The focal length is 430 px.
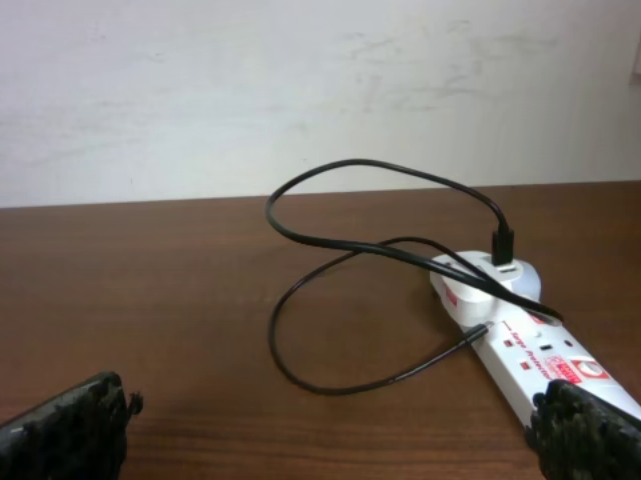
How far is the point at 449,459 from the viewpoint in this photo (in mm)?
257

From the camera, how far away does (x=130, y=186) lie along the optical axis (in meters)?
0.654

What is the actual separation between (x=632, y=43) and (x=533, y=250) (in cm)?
29.2

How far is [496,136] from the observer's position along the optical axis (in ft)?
1.866

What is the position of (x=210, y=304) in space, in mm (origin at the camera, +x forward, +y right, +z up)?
(420, -105, -62)

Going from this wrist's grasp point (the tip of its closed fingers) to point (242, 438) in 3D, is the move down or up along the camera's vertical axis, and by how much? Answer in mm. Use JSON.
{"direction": "down", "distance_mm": 96}

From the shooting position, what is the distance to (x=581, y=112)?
1.781 feet

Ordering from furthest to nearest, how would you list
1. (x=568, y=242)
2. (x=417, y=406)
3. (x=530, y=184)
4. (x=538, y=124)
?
(x=530, y=184) > (x=538, y=124) > (x=568, y=242) > (x=417, y=406)

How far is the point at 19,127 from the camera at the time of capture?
62.7cm

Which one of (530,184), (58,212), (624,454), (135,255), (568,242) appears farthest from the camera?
(58,212)

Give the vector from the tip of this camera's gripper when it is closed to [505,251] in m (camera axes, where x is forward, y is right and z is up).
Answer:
(0.231, 0.138, 0.026)

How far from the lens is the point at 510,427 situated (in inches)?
10.68

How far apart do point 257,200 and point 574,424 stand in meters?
0.571

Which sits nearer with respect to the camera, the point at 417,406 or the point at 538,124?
the point at 417,406

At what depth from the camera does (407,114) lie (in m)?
0.566

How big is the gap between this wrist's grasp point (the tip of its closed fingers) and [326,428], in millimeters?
211

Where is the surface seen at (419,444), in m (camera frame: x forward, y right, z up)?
(0.268, 0.062, -0.128)

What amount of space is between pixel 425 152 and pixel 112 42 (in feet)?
1.411

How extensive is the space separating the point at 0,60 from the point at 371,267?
1.841 feet

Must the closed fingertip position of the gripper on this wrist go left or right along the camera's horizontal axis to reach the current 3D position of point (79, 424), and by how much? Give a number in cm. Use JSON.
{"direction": "left", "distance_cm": 4.7}

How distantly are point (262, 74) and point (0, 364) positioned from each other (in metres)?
0.418

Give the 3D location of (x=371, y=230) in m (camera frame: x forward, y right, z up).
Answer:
(0.519, 0.062, 0.012)

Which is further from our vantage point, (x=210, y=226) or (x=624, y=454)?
(x=210, y=226)

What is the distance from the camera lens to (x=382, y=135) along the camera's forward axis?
1.912 feet

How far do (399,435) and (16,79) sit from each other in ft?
2.148

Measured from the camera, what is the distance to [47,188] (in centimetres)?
67.1
